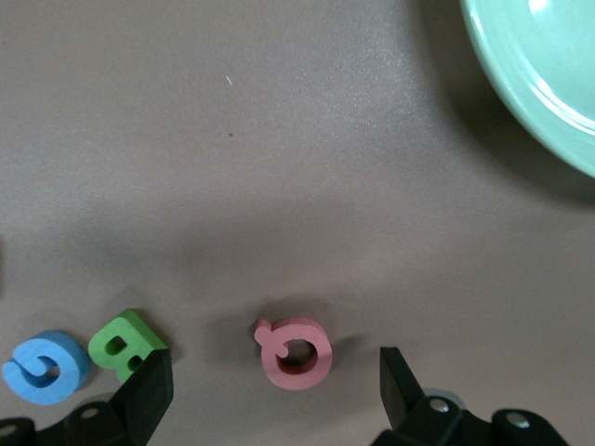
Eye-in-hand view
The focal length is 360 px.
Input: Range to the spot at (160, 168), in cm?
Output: 15.2 centimetres.
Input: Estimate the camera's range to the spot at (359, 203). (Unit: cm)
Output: 15.7 centimetres.
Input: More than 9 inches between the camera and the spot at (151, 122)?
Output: No.
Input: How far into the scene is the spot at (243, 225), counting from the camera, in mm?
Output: 157 millimetres.
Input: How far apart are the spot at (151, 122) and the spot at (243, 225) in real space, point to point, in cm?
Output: 5.7 centimetres.
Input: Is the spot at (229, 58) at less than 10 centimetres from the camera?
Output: No.
